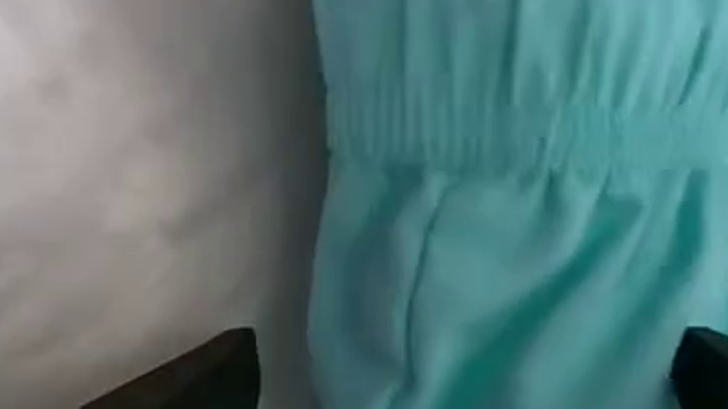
Camera-to-pixel (650, 226) range?
(A) 0.110 metres
(B) 0.059 metres
(C) 0.204 metres
(D) 0.382 metres
A

Please report the distance between the lens and the teal cloth at (523, 182).
(A) 0.322 metres
(B) 0.104 metres
(C) 0.567 metres
(D) 0.183 metres
B

Please report the distance between the lens and pixel (17, 166).
(A) 0.102 metres
(B) 0.165 metres
A

